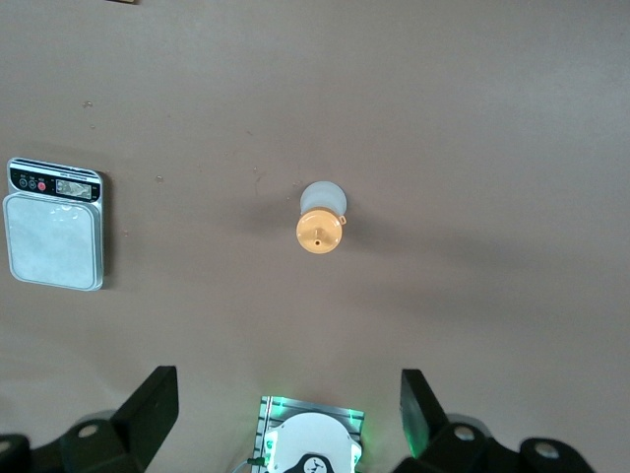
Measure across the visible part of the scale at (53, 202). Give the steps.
True size ~ 19.6 cm
Edges: (53, 164), (53, 285)
Apparent size = 285 - 164 = 121 px
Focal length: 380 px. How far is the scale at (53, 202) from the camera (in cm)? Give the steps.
Depth = focal length * true size / apparent size = 380 * 19.6 / 121 = 61.6 cm
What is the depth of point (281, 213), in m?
0.601
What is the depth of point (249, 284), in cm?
64.1
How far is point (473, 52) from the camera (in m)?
0.518
